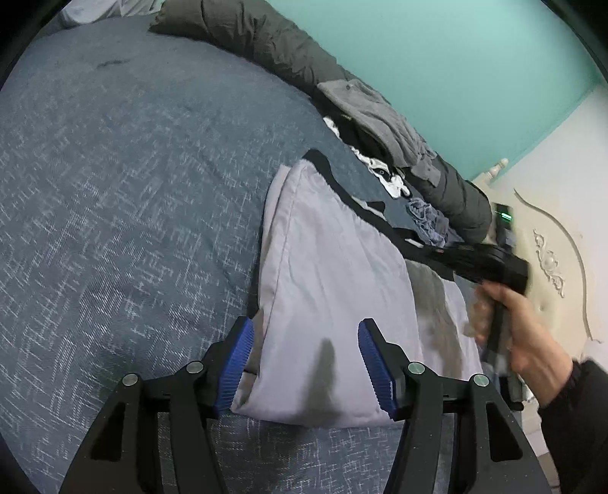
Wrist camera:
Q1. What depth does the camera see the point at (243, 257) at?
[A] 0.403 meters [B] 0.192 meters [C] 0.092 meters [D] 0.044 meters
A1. B

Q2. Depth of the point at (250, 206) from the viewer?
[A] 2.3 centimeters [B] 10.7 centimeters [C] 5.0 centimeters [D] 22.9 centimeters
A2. D

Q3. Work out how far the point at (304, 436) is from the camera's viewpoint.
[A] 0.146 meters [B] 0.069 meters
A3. A

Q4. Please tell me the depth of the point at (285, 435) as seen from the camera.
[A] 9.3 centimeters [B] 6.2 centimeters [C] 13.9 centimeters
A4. C

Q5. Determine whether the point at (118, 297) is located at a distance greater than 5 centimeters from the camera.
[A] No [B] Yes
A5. B

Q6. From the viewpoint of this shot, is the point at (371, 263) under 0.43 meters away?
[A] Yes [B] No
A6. A

